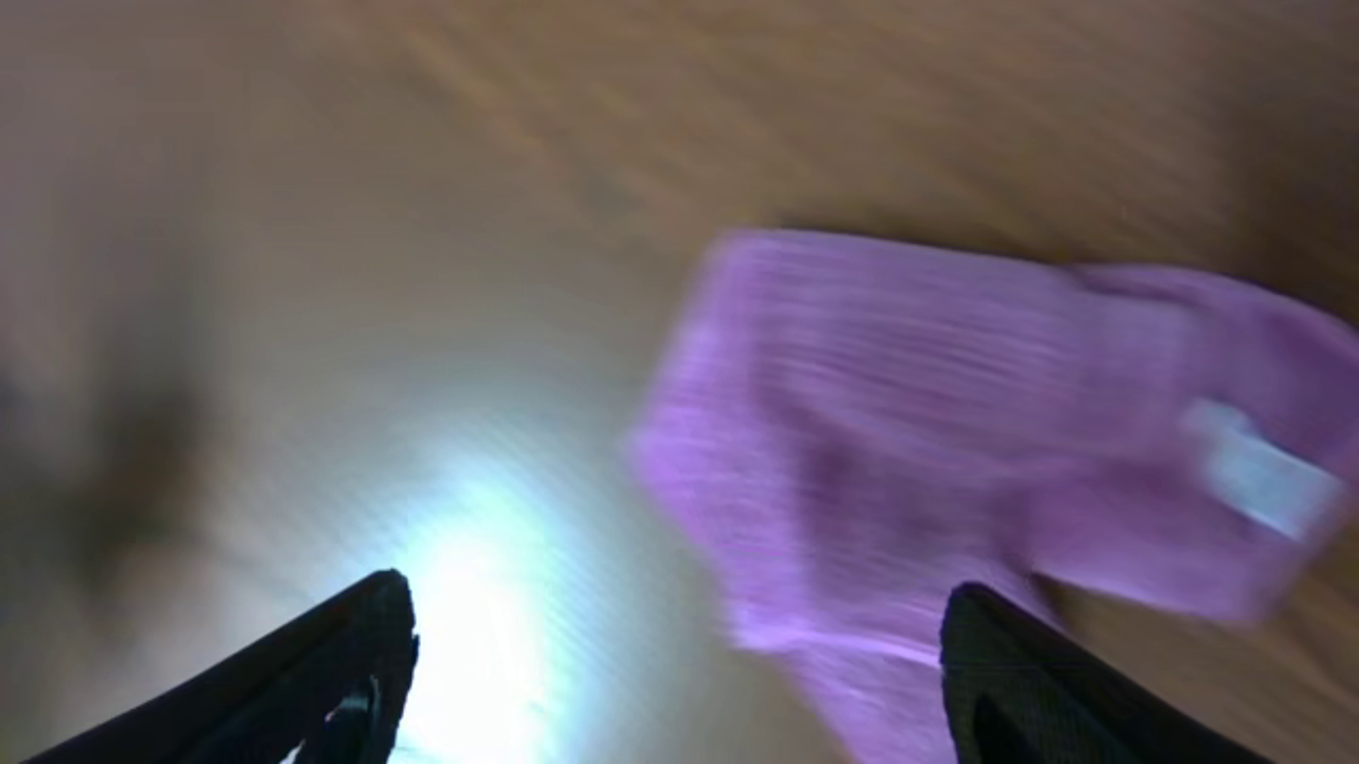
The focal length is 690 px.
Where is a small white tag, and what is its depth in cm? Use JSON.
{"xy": [1264, 472], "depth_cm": 20.2}
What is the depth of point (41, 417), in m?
0.278
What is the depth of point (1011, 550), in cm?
21.2
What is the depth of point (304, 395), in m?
0.258
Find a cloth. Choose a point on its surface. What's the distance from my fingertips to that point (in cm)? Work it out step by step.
Where the fingertips would meet: pixel (671, 631), depth ≈ 9.5 cm
Cloth: pixel (958, 425), depth ≈ 21.8 cm
Forward = object depth - fingertip depth = 21.8 - 9.5 = 12.3 cm
Right of the fingertips ≈ 9.1 cm
Down from the fingertips ≈ -2.0 cm
Total distance = sqrt(forward^2 + right^2 + down^2) = sqrt(12.3^2 + 9.1^2 + (-2.0)^2) = 15.4 cm
